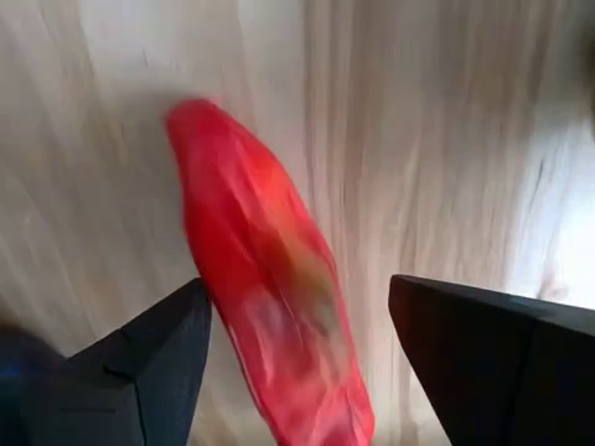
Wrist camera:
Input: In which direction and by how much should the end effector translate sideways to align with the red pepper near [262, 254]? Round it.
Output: left by 1 cm
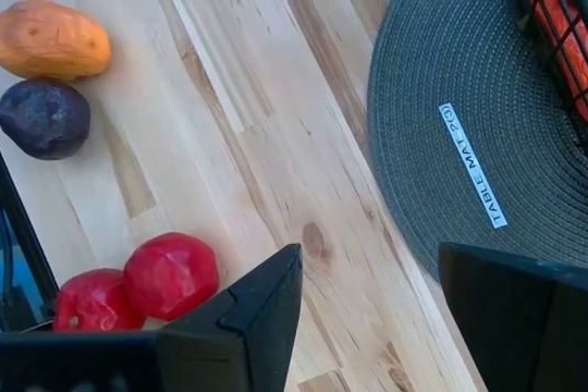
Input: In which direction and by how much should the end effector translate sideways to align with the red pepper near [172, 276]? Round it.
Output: left by 13 cm
